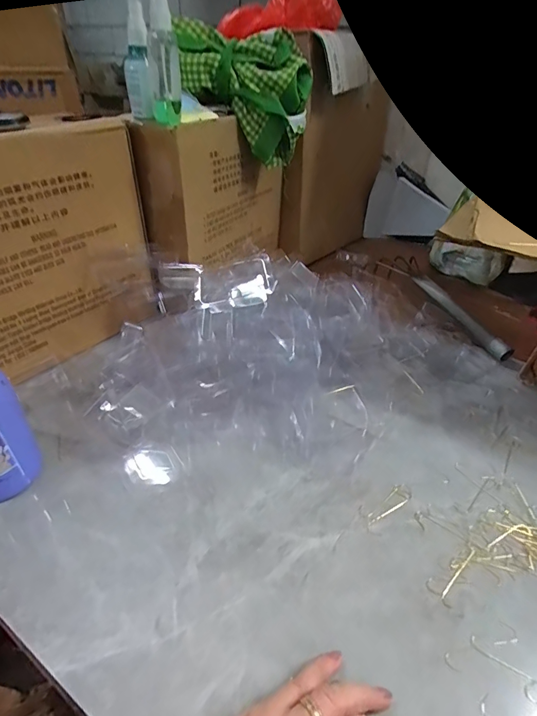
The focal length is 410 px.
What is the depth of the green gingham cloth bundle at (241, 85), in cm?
58.4
